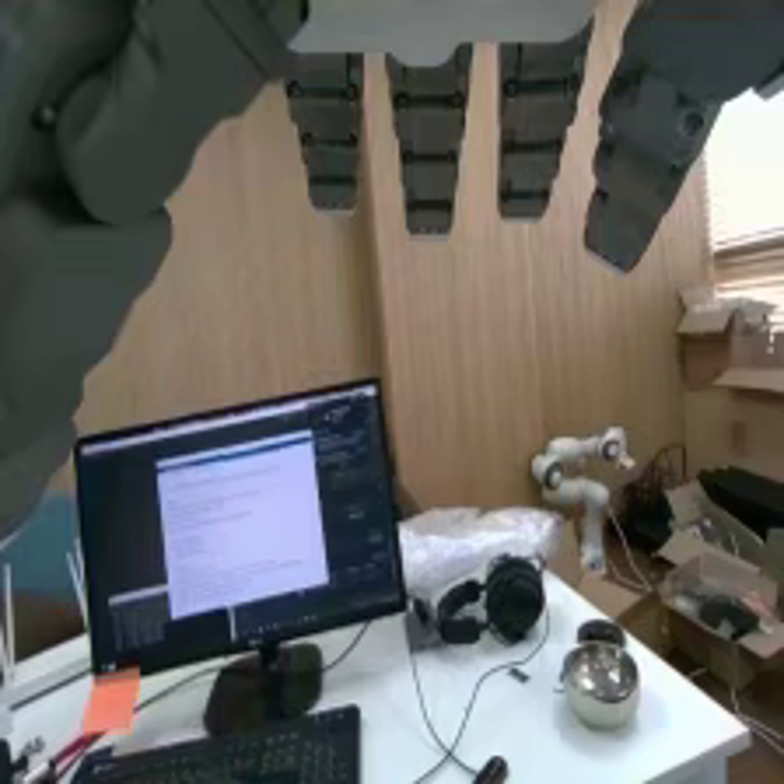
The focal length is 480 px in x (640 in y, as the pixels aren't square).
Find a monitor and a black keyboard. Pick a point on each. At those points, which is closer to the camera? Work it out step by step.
Monitor: at (257, 526), depth ≈ 85.3 cm
Black keyboard: at (320, 747), depth ≈ 71.5 cm
Compare the depths: 71.5 < 85.3
Answer: black keyboard
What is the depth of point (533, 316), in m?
2.69
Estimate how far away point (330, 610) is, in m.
0.86
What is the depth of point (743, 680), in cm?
179.7
